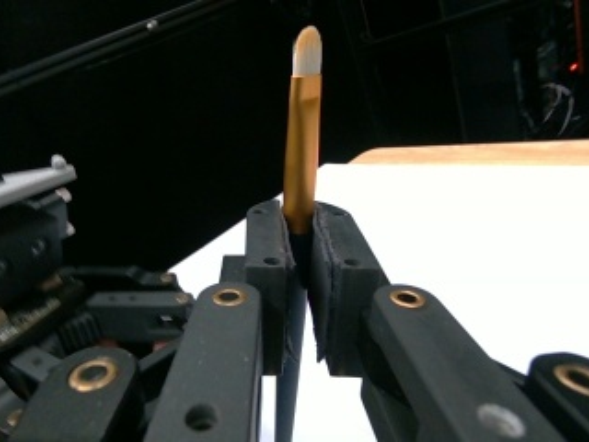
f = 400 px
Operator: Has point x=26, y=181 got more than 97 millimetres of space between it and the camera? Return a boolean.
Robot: true
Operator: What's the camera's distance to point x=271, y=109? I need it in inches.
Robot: 53.5 inches
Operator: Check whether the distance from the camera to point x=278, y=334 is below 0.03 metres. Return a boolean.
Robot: false
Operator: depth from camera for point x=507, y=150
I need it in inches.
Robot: 19.8 inches
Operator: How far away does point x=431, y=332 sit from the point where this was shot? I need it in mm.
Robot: 65 millimetres
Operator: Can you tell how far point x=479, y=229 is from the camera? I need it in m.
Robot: 0.354 metres
